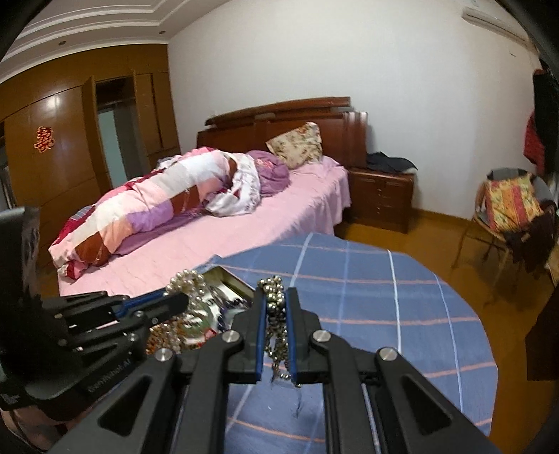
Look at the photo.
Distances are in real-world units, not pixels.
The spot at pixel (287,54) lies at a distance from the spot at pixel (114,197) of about 2.02 m.
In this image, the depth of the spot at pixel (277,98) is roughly 1.98 m.
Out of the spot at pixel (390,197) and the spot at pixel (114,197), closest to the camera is the spot at pixel (114,197).
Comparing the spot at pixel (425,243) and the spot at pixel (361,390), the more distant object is the spot at pixel (425,243).
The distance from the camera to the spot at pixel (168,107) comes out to 2.64 m.
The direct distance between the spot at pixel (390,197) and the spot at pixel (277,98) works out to 1.48 m.
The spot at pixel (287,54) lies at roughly 1.69 m from the camera.
